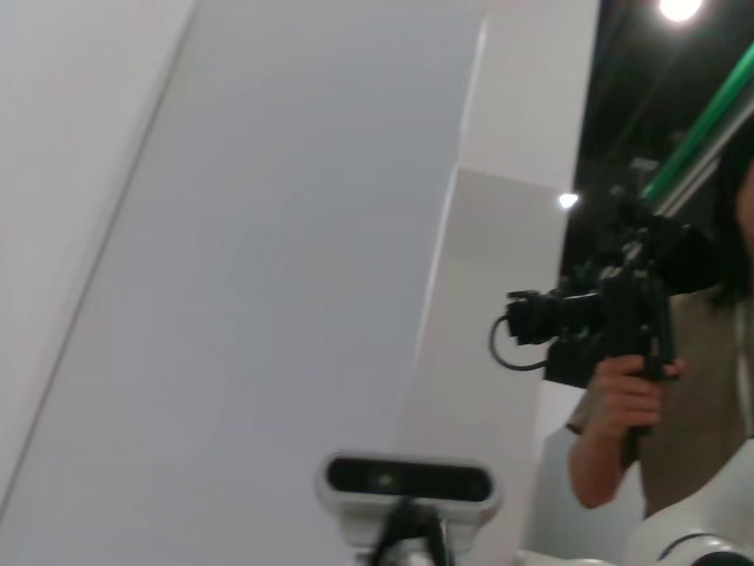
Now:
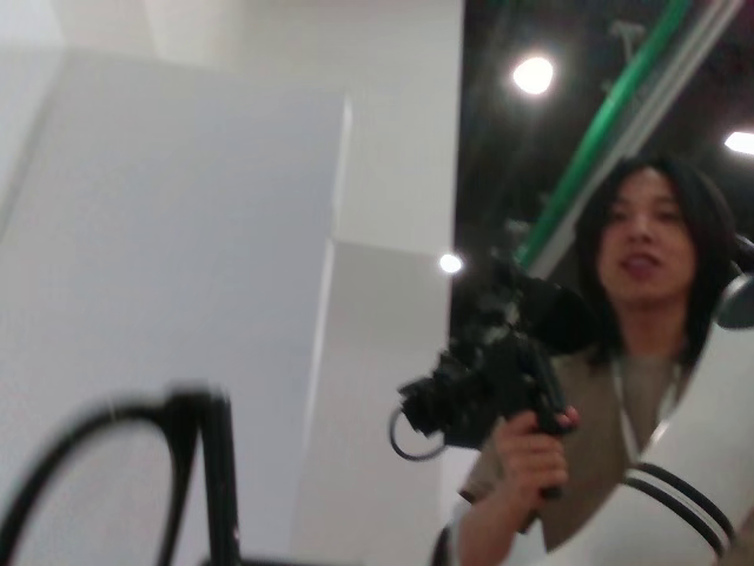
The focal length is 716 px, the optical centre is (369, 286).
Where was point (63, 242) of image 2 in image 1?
[205, 150]
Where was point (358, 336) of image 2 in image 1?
[469, 266]
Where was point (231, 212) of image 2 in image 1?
[361, 131]
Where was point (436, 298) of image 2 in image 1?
[552, 234]
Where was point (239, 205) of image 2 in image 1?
[369, 124]
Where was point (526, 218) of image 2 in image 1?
[654, 156]
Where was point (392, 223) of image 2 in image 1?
[513, 153]
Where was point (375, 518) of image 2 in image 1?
[471, 441]
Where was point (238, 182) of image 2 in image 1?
[369, 100]
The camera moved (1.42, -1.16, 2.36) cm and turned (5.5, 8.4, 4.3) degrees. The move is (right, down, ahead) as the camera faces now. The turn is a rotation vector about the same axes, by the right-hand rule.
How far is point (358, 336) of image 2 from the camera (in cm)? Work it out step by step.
Match in image 1: (469, 266)
Lens distortion: small
Corrected for the turn = (469, 266) rotated by (-5.5, -8.4, -4.3) degrees = (364, 331)
Shift in x = 364 - 358 = 6 px, too small to triangulate
Estimated depth ~ 172.6 cm
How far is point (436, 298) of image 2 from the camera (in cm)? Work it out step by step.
Match in image 1: (552, 234)
Lens distortion: small
Corrected for the turn = (552, 234) rotated by (-5.5, -8.4, -4.3) degrees = (441, 294)
Shift in x = 441 - 436 = 5 px, too small to triangulate
Estimated depth ~ 180.5 cm
